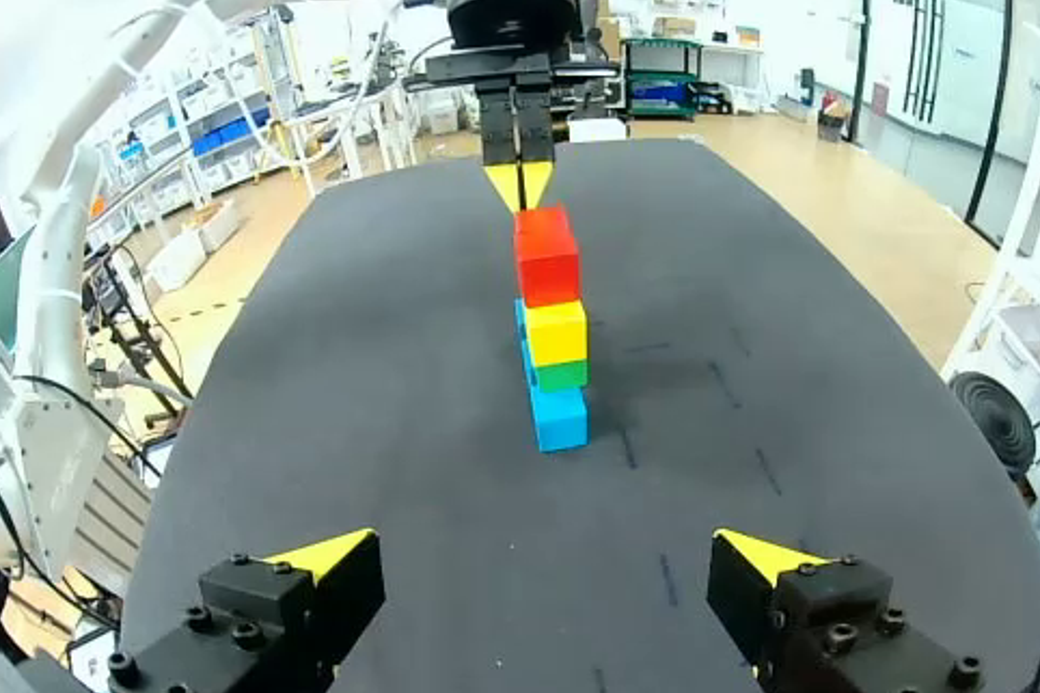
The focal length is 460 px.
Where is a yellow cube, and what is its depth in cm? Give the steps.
Location: (555, 327)
Endpoints: (552, 304), (563, 364)
Span in the image = sqrt((563 - 552)**2 + (364 - 304)**2) = 61 px
Physical span ~ 3.3 cm
Depth = focal length * physical span / span in the image = 460 * 3.3 / 61 = 24.9 cm
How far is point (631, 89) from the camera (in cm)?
335.8
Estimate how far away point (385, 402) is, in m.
0.32
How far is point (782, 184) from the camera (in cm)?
243.8
